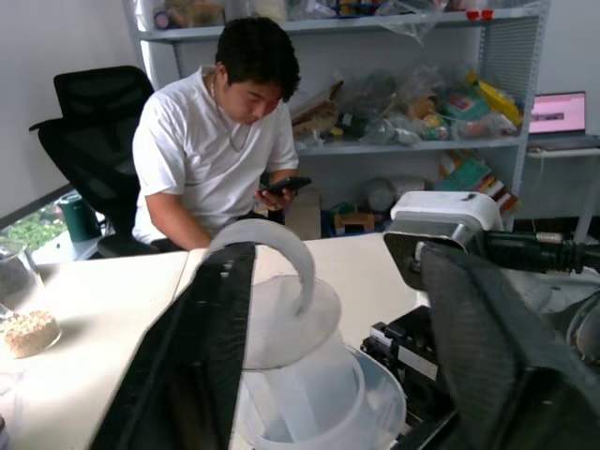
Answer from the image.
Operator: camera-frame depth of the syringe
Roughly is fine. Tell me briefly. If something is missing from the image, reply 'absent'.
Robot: absent
